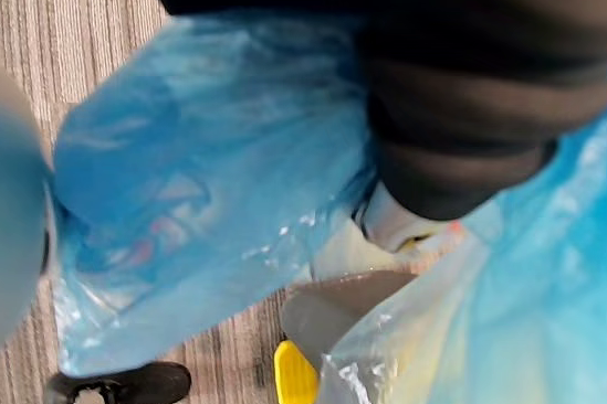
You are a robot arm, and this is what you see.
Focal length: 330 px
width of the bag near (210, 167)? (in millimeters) Around 77 mm
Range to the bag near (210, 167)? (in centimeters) Around 7.8 cm
